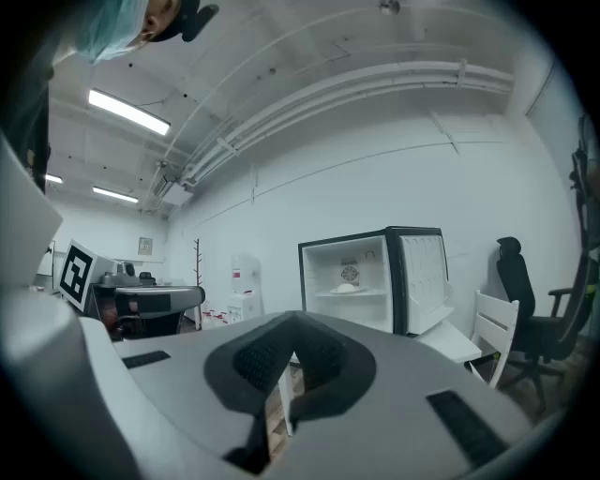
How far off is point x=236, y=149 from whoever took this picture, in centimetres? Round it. 170 cm
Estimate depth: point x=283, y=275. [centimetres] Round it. 150 cm
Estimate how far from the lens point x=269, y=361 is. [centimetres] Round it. 7 cm
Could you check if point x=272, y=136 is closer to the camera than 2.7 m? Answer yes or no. Yes
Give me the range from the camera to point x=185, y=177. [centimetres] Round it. 214 cm
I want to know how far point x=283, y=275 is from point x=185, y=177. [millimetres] 2602 mm
